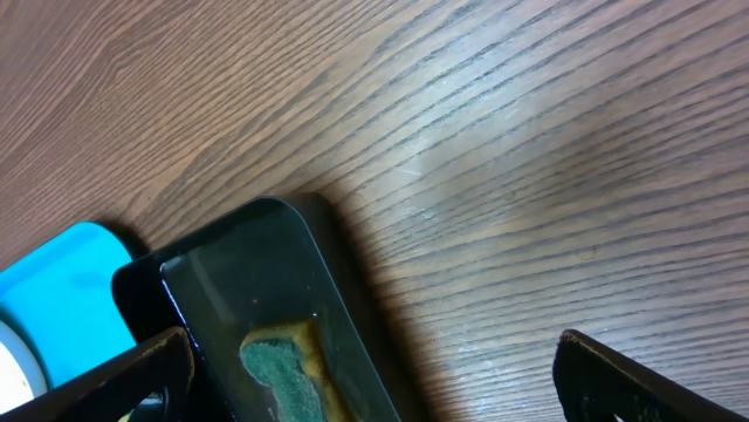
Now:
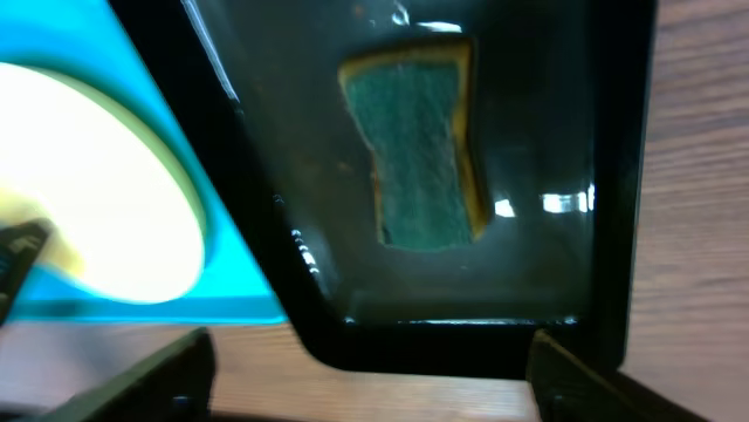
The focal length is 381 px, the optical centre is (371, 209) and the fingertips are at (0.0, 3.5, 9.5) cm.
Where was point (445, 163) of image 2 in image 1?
[308, 395]
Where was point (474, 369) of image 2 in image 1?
out of view
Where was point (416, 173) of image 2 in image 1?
[287, 405]
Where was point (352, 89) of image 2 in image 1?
[243, 354]
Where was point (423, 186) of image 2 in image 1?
[294, 414]
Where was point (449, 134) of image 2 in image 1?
[305, 377]
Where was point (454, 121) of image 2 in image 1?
[306, 368]
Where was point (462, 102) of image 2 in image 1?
[310, 355]
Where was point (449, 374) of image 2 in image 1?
out of view
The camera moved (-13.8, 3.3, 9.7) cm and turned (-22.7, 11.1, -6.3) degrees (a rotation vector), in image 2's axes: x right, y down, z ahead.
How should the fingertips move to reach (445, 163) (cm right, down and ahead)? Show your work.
Same point in image 1: (308, 395)
Lens distortion: small
Without the rotation = (308, 395) rotated by (22.7, -11.1, 6.3) degrees = (227, 225)
Shift in x = 227 - 445 = -218 px
Pixels from centre = 227 - 371 = -144 px
Depth = (focal length * move right - pixels from centre * move ahead) / shift = (381 * (-13.8) - (-144) * 9.7) / (-218) = (-5257.8 - (-1396.8)) / (-218) = -3861 / (-218) = 17.7 cm
Right of the camera = (x - centre x) * depth / focal length = (445 - 371) * 17.7 / 381 = 3.4 cm
Down from the camera = (y - centre y) * depth / focal length = (163 - 209) * 17.7 / 381 = -2.1 cm
Offset = (right, down, depth) - fingertips = (3.4, -2.1, 17.7) - (0.0, 3.5, 9.5) = (3.4, -5.6, 8.2) cm
Would the fingertips close on that exact spot? no
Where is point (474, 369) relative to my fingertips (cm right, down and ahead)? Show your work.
Same point in image 1: out of view, so can't triangulate
Depth ≈ 24.5 cm
Right of the camera = (x - centre x) * depth / focal length = (474 - 371) * 24.5 / 381 = 6.6 cm
Down from the camera = (y - centre y) * depth / focal length = (369 - 209) * 24.5 / 381 = 10.3 cm
Offset = (right, down, depth) - fingertips = (6.6, 10.3, 24.5) - (0.0, 3.5, 9.5) = (6.6, 6.8, 15.0) cm
Would the fingertips close on that exact spot? no
